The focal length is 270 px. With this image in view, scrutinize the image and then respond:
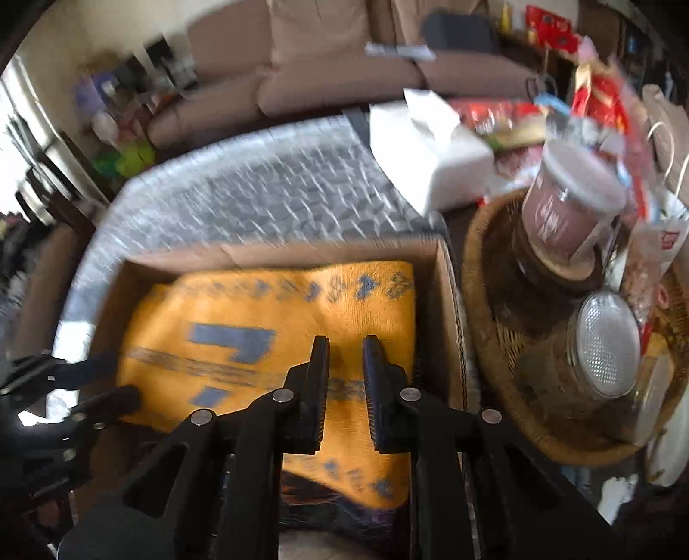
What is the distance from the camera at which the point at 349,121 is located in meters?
0.517

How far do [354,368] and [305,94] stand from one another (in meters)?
1.019

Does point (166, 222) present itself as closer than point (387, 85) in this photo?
Yes

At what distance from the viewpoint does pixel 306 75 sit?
0.816 m

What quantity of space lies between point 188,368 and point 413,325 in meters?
0.138

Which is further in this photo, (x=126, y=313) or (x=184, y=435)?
(x=126, y=313)

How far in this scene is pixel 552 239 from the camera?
155mm

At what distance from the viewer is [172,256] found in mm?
176

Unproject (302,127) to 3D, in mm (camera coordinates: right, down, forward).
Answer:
(-91, -346, 538)

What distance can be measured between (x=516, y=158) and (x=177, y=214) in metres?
0.633

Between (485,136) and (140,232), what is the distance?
0.713 meters

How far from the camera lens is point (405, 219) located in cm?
35.1

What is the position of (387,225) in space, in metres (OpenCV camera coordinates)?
(0.061, -0.071, 0.350)

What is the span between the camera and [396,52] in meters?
0.823

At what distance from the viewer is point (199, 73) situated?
3.576 feet

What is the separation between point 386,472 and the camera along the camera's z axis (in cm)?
9.8

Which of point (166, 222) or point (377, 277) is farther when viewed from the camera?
point (166, 222)

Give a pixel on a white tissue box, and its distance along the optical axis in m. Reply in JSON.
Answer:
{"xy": [430, 155], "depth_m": 0.277}
